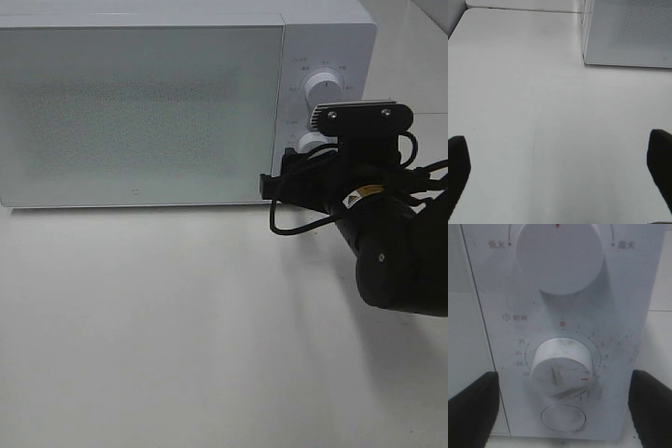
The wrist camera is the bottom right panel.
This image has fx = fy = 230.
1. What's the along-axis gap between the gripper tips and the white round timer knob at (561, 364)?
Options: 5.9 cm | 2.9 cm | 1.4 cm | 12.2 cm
1.4 cm
